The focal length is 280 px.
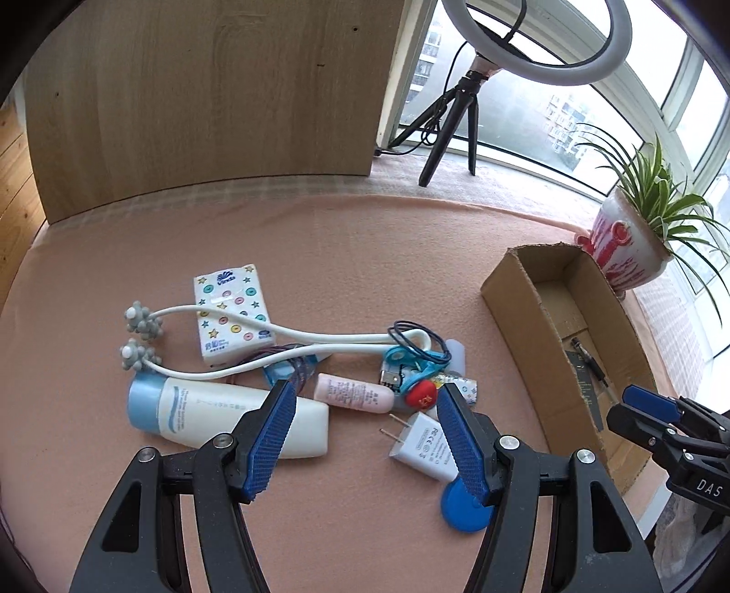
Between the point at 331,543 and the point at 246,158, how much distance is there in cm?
40.5

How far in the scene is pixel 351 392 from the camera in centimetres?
18.2

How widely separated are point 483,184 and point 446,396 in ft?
1.490

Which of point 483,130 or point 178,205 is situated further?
point 483,130

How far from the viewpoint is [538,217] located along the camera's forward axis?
0.409 meters

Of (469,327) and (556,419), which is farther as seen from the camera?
(469,327)

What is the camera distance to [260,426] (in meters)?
0.082

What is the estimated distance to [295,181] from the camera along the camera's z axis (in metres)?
0.326

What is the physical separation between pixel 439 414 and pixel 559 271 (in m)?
0.315

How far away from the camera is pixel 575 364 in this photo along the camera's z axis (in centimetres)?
25.3

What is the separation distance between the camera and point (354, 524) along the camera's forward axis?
15.1cm

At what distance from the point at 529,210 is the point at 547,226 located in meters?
0.046

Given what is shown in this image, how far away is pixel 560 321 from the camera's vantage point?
11.01 inches

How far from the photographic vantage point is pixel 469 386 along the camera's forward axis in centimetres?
21.1

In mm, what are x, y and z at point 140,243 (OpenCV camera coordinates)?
(-253, -75, 231)

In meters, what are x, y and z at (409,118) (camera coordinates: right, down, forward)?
(0.079, -0.351, 0.422)

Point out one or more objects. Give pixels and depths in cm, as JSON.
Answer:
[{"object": "lotion tube", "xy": [215, 415], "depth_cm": 14.8}, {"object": "teal clip", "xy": [411, 361], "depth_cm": 20.8}, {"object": "pink cloth", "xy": [320, 247], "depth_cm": 27.0}, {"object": "white roller massager", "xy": [303, 336], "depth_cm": 19.0}, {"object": "pen", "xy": [589, 361], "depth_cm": 25.2}, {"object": "tissue pack", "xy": [231, 310], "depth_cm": 18.7}]

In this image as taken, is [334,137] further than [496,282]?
Yes
